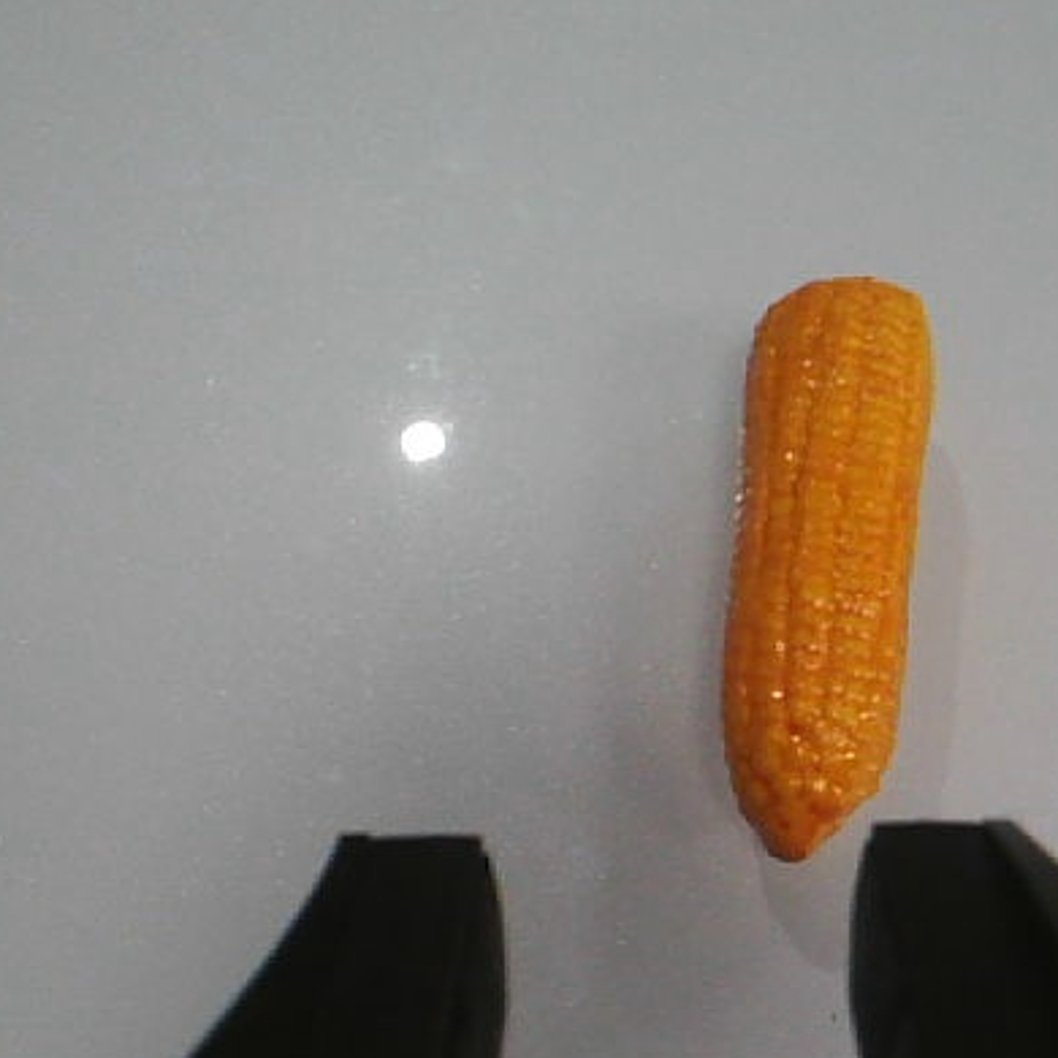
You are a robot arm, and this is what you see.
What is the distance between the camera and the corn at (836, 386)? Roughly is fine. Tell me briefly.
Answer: I'd estimate 0.30 m.
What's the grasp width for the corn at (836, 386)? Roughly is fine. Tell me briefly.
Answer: Looks like 0.04 m.
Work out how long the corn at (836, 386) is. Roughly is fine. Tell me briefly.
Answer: 0.13 m, roughly.
